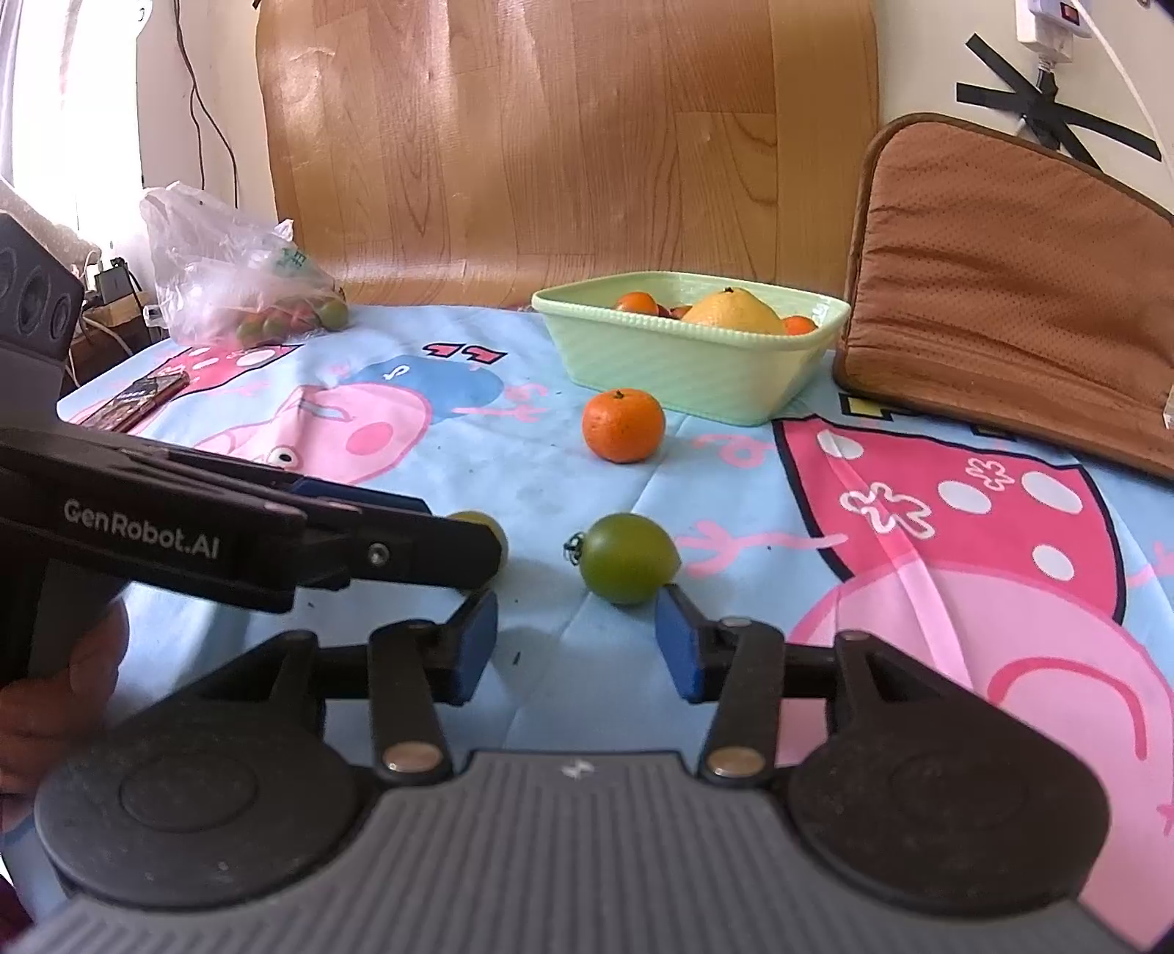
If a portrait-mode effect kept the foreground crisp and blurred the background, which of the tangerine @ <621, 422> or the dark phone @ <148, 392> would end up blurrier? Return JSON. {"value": "the dark phone"}
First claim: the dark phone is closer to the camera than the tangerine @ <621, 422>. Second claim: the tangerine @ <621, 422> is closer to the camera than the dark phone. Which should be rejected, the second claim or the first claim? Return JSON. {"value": "the first claim"}
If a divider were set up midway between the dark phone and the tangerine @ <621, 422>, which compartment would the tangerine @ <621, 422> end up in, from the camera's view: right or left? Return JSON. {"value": "right"}
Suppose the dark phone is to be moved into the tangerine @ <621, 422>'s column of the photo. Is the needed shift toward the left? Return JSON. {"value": "no"}
